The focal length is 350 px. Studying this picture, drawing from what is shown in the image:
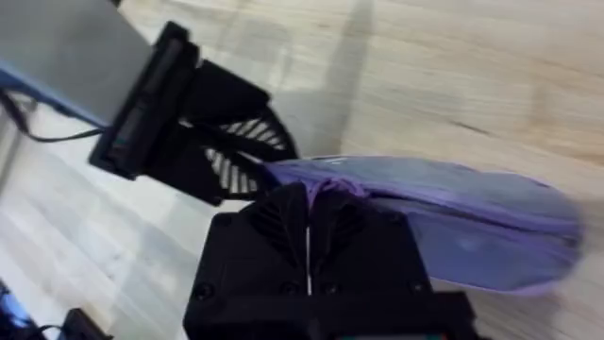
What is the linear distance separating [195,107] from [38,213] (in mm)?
473

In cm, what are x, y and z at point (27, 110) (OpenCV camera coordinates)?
(-47.2, -9.2, 58.5)

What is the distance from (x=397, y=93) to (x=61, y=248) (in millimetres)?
503

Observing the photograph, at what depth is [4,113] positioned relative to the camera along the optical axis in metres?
0.578

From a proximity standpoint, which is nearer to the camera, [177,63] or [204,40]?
[177,63]

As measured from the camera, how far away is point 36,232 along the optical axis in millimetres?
526

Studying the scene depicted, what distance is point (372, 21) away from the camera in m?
0.333

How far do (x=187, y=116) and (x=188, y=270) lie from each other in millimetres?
229

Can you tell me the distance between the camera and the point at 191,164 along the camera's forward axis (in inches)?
8.62

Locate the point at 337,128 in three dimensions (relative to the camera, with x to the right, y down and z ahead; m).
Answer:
(0.030, -0.035, 0.332)

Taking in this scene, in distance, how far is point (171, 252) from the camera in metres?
0.401

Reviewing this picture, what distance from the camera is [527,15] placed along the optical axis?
0.275 m

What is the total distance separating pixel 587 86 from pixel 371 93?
0.528 feet

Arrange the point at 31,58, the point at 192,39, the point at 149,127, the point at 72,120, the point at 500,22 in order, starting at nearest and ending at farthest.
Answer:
the point at 31,58
the point at 149,127
the point at 500,22
the point at 192,39
the point at 72,120

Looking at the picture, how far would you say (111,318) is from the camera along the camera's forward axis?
0.427m

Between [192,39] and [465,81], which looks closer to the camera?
[465,81]

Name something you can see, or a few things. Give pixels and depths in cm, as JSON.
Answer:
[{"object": "bag", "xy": [453, 222], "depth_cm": 21.0}]

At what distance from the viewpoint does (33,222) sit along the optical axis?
0.532 m
